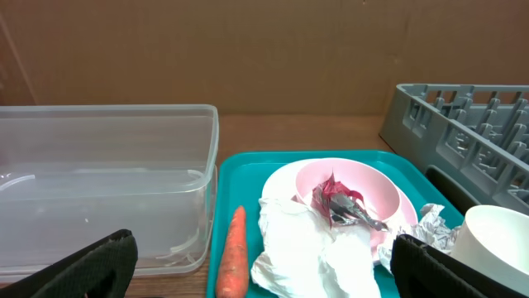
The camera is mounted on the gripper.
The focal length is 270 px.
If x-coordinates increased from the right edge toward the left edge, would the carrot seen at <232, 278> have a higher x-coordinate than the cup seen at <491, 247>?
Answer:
yes
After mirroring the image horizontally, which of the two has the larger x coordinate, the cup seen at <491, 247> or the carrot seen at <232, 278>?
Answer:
the carrot
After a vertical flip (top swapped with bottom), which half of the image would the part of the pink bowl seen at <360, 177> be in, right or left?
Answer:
right
